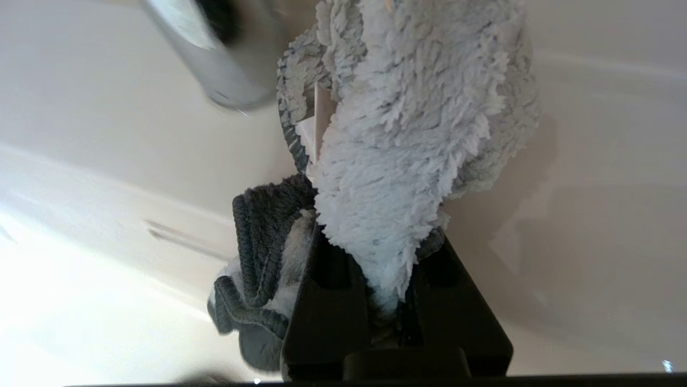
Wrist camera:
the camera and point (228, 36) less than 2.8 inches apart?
no
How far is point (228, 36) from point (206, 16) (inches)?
0.3
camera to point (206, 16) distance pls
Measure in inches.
3.9
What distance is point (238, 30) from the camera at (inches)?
4.2
